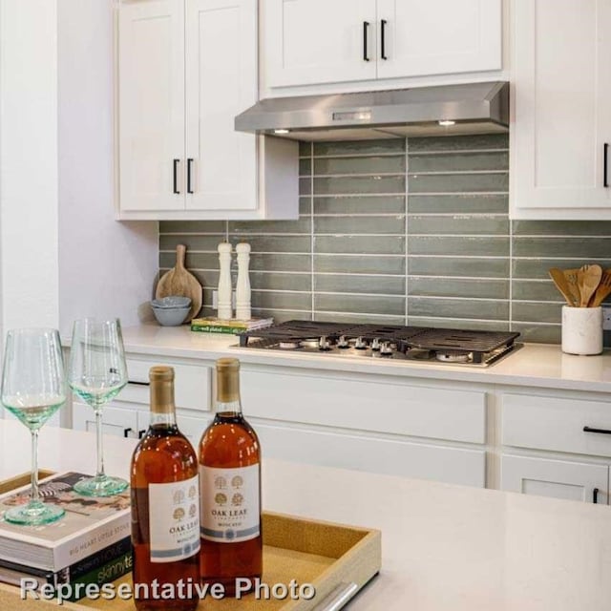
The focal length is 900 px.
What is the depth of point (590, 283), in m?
2.81
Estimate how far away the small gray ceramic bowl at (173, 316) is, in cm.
362.3
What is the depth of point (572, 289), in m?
2.87
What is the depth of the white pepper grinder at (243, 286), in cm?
354.5
